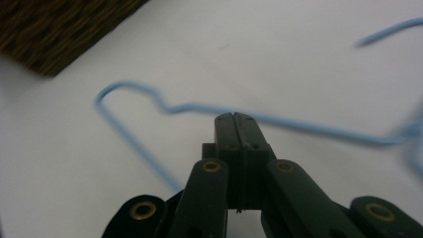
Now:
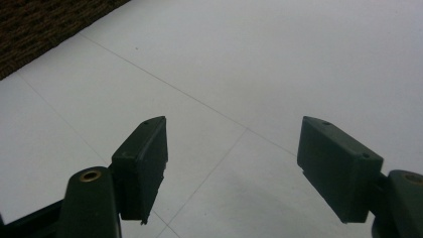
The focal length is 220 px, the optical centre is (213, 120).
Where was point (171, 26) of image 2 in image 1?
[275, 10]
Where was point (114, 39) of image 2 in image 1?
[189, 26]
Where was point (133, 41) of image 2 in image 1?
[217, 33]
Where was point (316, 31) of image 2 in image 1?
out of view
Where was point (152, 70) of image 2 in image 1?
[253, 91]
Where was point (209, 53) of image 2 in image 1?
[348, 73]
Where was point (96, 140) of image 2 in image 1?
hidden
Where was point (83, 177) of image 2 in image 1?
on the gripper
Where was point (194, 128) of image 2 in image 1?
hidden
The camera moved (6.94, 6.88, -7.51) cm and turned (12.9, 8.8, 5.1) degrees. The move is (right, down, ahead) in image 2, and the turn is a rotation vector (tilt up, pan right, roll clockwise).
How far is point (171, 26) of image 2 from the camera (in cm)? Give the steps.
In image 1: (275, 10)
Lens distortion: small
With the camera's turn undone = (275, 10) rotated by (-12.9, -8.8, -5.1) degrees = (229, 66)
Disparity in x = 229 − 171 = 58 px
Pixels from centre = 229 − 213 = 16 px
Depth = (focal length × move right − pixels from centre × move ahead) ÷ disparity = (220 × 6.94 − 16 × (-7.51)) ÷ 58 = (1526.8 − (-120.16)) ÷ 58 = 1646.96 ÷ 58 = 28.4 cm
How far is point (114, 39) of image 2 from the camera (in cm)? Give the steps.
In image 1: (189, 26)
Lens distortion: small
With the camera's turn undone = (189, 26) rotated by (-12.9, -8.8, -5.1) degrees = (151, 82)
Disparity in y = 82 − 39 = 43 px
Pixels from centre = 82 − 120 = -38 px
Depth = (focal length × move down − pixels from centre × move ahead) ÷ disparity = (220 × 6.88 − (-38) × (-7.51)) ÷ 43 = (1513.6 − 285.38) ÷ 43 = 1228.22 ÷ 43 = 28.6 cm
